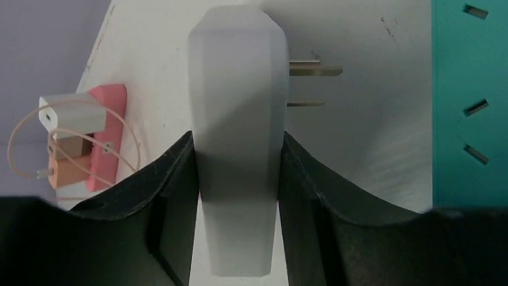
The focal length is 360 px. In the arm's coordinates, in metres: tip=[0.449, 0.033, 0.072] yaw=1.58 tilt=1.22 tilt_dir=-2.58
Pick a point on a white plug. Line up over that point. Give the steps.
White plug: at (85, 118)
Where the gripper would land: (332, 134)
Gap right in the image ≈ -0.296 m
Gap up in the image ≈ 0.006 m
Image right, in the arm's axes = (cos(yaw), sin(yaw)) = (cos(1.58), sin(1.58)) = (-0.009, 1.000)
Image up, in the arm's axes = (-sin(yaw), cos(yaw)) = (-1.000, -0.009)
Move = gap right * image right + gap up * image up = -0.296 * (-0.009, 1.000) + 0.006 * (-1.000, -0.009) = (-0.003, -0.296) m
Target = tip + move = (0.449, 0.033) + (-0.003, -0.296) = (0.446, -0.263) m
Distance to move = sqrt((-0.003)^2 + (-0.296)^2) = 0.296 m
Already lined up (within 0.02 m)? 0.296 >= 0.02, so no
